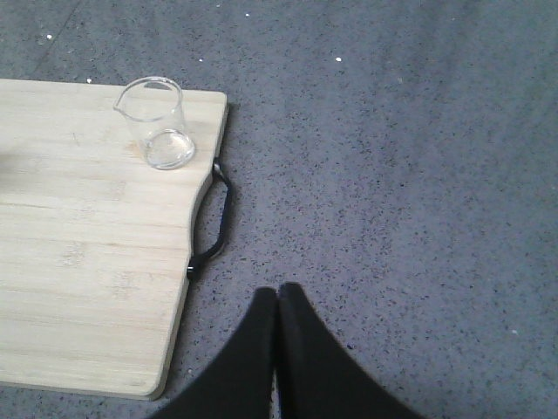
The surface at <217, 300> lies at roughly 31 cm from the camera.
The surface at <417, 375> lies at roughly 28 cm from the camera.
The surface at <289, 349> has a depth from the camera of 8 cm.
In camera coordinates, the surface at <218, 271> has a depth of 32 cm.
